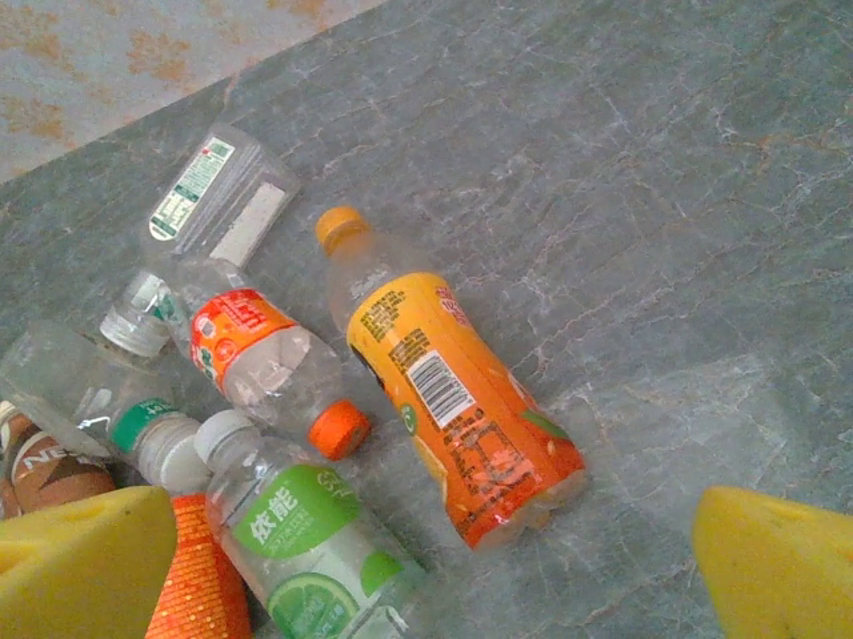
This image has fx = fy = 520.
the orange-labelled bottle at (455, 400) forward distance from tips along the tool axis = 12.0 centimeters
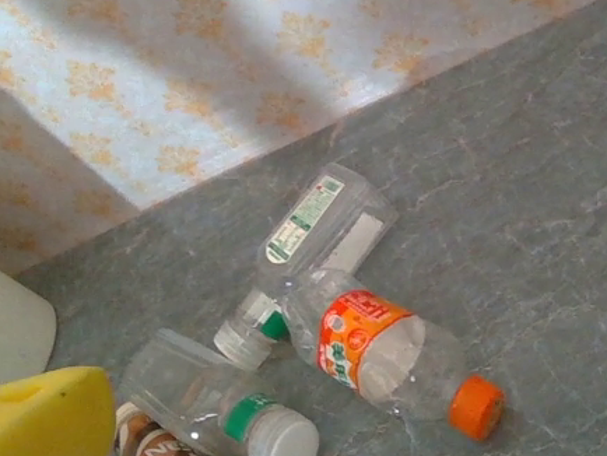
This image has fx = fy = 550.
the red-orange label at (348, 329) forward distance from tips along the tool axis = 18.9 centimeters
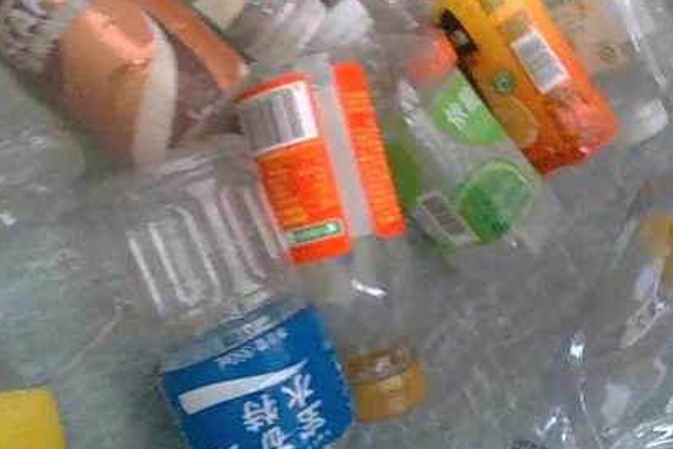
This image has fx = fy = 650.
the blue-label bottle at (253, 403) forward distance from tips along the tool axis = 9.0 centimeters
